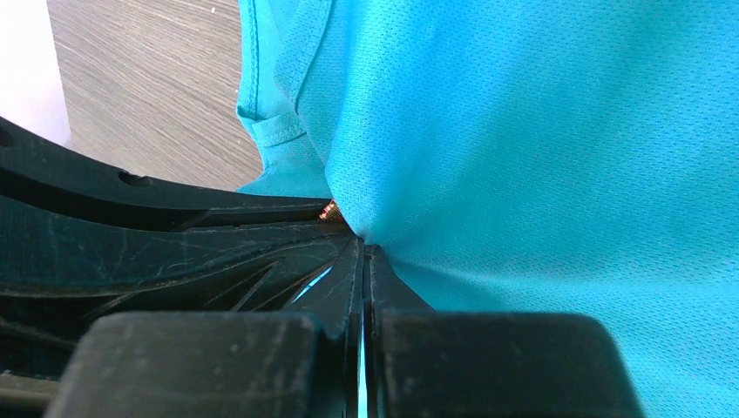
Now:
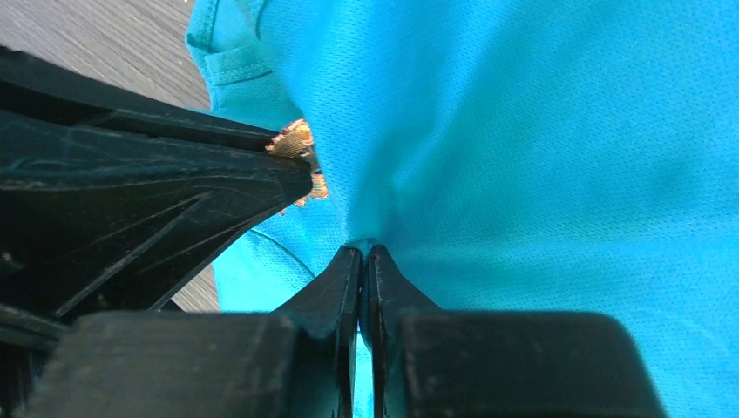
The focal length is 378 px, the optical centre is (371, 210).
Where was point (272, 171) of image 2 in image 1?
moved
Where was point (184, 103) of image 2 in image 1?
[246, 174]
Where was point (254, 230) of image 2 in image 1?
[313, 281]
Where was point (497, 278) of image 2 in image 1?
hidden
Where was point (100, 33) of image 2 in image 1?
[181, 125]
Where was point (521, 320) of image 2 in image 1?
on the gripper
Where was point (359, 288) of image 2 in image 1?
on the gripper
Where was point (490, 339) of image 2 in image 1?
on the gripper
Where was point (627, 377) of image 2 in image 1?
on the gripper
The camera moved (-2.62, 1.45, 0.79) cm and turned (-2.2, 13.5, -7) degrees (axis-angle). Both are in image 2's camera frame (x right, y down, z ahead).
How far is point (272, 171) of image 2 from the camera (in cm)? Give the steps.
Same point in image 1: it moved, so can't triangulate
Depth by eye ≈ 11.7 cm
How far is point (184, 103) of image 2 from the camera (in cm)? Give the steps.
Same point in image 1: (246, 174)
Lens distortion: small
With the camera's turn undone = (246, 174) rotated by (2.2, -13.5, 7) degrees = (143, 132)
Disparity in x = 143 - 184 = -41 px
Pixels from centre = 143 - 371 = -228 px
Depth = (focal length * move right - pixels from centre * move ahead) / disparity = (378 * (-2.62) - (-228) * 0.79) / (-41) = (-990.36 - (-180.12)) / (-41) = -810.24 / (-41) = 19.8 cm
